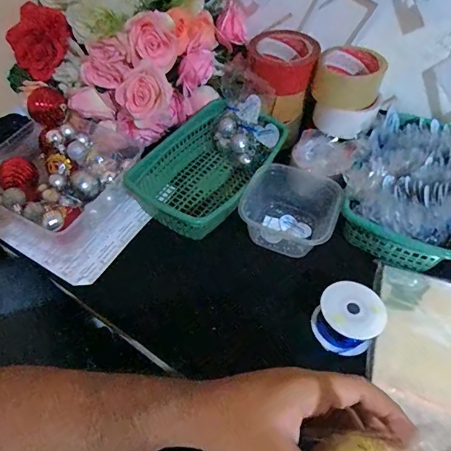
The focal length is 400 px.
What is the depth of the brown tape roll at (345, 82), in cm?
59.7
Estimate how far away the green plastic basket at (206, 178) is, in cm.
60.5
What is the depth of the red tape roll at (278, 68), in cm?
62.7
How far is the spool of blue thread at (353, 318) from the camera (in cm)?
46.0
